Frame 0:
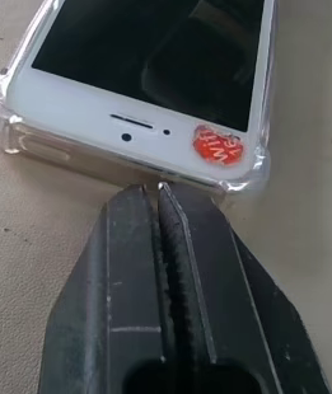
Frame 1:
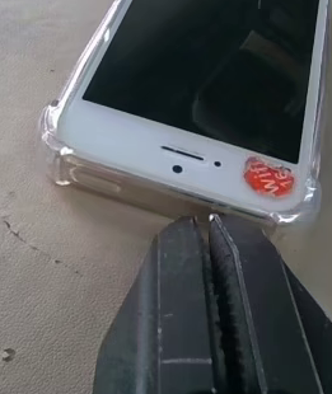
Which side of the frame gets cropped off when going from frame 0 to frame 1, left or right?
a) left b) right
b)
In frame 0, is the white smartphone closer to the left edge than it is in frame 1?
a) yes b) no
a)
